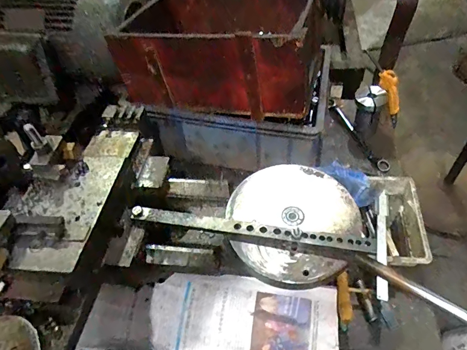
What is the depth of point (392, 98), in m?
0.896
